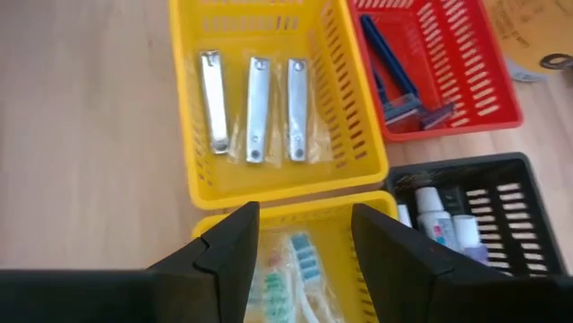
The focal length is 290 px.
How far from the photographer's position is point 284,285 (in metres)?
0.162

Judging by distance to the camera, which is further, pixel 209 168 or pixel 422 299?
pixel 209 168

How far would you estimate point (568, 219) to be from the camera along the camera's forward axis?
0.261 meters

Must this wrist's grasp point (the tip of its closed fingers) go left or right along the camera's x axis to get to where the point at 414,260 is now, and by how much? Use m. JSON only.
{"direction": "right", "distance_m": 0.019}

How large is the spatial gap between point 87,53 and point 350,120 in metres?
0.196

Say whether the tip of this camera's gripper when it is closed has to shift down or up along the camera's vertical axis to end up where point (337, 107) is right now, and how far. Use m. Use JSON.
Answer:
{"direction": "up", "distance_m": 0.059}

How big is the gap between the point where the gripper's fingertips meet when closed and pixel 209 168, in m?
0.100

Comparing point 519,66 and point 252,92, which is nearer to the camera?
point 252,92

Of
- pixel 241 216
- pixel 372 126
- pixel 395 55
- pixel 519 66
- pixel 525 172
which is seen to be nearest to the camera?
pixel 241 216

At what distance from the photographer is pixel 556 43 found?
239mm

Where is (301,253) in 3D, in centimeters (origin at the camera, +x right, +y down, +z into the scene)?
(1.0, 5.3, 17.2)

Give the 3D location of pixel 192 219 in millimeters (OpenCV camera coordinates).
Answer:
(-63, 38, 199)

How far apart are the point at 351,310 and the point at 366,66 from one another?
0.539ft

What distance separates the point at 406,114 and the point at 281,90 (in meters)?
0.102

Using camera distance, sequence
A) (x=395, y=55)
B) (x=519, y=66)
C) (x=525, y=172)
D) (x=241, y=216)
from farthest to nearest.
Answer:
(x=519, y=66) > (x=395, y=55) > (x=525, y=172) > (x=241, y=216)

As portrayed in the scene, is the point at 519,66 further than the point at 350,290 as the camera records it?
Yes

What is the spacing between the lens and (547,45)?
0.798 ft

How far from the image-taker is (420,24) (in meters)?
0.271

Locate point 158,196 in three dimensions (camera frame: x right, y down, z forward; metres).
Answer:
(-0.086, 0.023, 0.197)

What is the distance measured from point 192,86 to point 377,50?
163mm

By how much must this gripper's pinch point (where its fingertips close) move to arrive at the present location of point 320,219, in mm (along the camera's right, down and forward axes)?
(13, 18, 80)

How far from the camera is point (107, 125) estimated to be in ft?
0.662

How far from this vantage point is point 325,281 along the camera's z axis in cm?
17.0

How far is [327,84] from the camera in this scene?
8.70 inches

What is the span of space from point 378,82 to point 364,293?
16.4 centimetres

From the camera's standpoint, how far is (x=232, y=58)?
0.752 ft

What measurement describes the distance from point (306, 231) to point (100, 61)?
19.1 centimetres
